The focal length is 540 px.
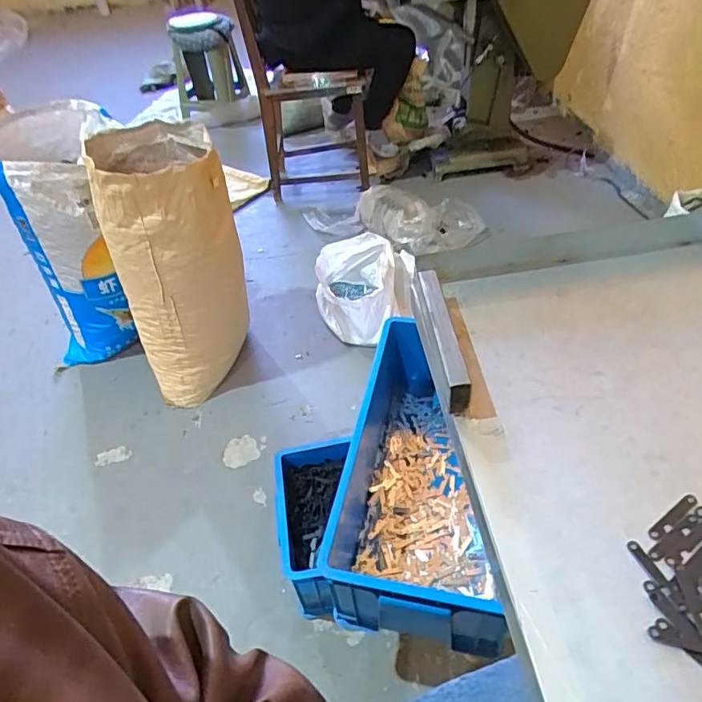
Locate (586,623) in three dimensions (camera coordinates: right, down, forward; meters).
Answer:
(0.154, 0.179, 0.353)

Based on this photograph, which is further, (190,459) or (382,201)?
(382,201)

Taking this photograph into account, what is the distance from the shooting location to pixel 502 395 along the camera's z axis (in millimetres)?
499

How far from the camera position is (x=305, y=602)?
1152 millimetres

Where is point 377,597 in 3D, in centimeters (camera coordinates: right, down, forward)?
(3.9, 36.0, 78.6)

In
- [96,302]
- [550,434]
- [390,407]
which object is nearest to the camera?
[550,434]

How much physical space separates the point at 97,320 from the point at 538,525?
5.370ft

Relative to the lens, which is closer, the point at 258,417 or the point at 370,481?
the point at 370,481

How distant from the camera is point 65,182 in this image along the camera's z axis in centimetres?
139.8

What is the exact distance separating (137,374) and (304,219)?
1073 mm

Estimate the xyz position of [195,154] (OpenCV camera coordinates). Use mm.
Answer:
(-429, -544, 1490)

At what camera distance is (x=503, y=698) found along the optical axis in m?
0.51

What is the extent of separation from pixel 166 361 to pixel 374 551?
0.88 metres

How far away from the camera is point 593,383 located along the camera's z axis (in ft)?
1.65

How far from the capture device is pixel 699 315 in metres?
0.56

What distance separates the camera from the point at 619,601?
1.185 feet

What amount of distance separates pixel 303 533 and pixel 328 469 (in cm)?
16.4

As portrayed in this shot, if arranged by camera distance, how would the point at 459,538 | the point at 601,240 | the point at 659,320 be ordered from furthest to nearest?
the point at 459,538 > the point at 601,240 > the point at 659,320

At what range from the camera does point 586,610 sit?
35.9 centimetres

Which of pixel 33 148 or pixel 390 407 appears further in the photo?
pixel 33 148

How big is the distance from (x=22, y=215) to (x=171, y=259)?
1.530 ft

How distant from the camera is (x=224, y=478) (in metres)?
1.47

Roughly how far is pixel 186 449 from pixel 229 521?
28.0 cm
